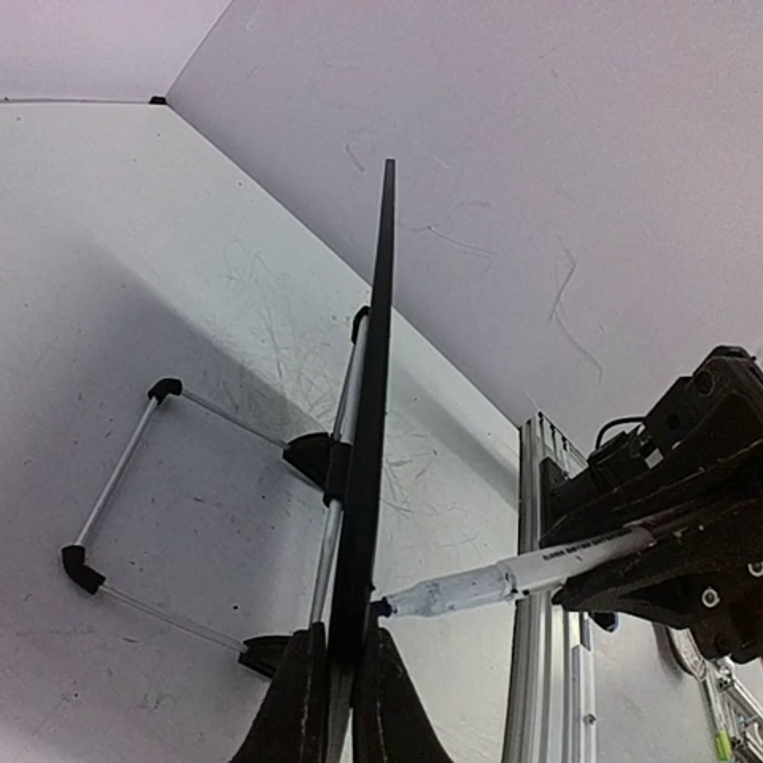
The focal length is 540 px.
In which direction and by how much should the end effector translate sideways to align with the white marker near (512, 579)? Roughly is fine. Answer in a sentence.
The left-right offset of the white marker near (512, 579) with respect to the end effector is 4cm to the right.
